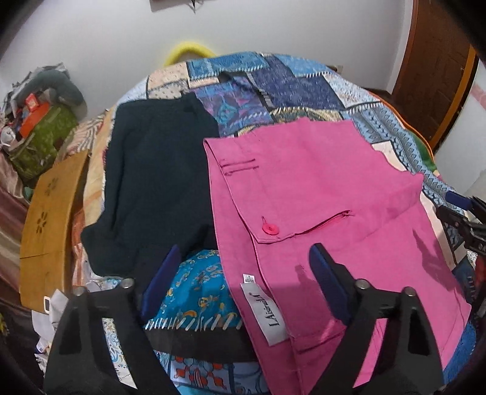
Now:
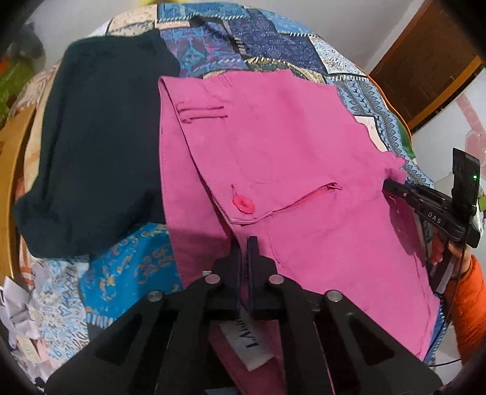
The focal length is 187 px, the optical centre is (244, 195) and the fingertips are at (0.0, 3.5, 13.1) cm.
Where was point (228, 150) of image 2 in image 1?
[261, 194]
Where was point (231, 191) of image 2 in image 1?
[262, 220]
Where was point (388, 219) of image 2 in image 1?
[407, 235]
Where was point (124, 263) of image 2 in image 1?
[182, 278]
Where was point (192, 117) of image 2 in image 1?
[232, 171]
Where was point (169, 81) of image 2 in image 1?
[212, 142]
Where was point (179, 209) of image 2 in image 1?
[228, 238]
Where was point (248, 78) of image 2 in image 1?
[273, 131]
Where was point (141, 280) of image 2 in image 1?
[196, 287]
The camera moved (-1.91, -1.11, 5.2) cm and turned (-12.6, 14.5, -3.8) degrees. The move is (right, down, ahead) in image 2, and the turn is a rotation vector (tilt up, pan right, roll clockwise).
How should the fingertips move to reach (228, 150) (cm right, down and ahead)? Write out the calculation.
In image 1: (261, 194)
Lens distortion: small
Without the rotation = (261, 194) rotated by (12.6, -14.5, 3.8) degrees = (214, 151)
Shift in x = 214 - 228 = -14 px
Pixels from centre = 214 - 244 = -30 px
Depth = (focal length × move right - pixels from centre × move ahead) / shift = (187 × (-1.91) - (-30) × 5.2) / (-14) = (-357.17 - (-156)) / (-14) = -201.17 / (-14) = 14.4 cm
Right of the camera = (x - centre x) × depth / focal length = (228 - 244) × 14.4 / 187 = -1.2 cm
Down from the camera = (y - centre y) × depth / focal length = (150 - 195) × 14.4 / 187 = -3.5 cm
From the fingertips = (right, down, depth) - fingertips = (-1.2, -3.5, 14.4) - (0.0, 3.5, 13.1) = (-1.2, -7.0, 1.3) cm
Would closing now pinch that exact spot? no
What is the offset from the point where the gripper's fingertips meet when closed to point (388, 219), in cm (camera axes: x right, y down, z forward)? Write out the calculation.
In image 1: (407, 235)
Lens distortion: too large to triangulate
Depth by eye ≈ 19.8 cm
Right of the camera ≈ 19.9 cm
Down from the camera ≈ 3.3 cm
From the fingertips = (right, down, depth) - fingertips = (19.9, 3.3, 19.8) - (0.0, 3.5, 13.1) = (19.9, -0.2, 6.7) cm
Would closing now pinch that exact spot? no
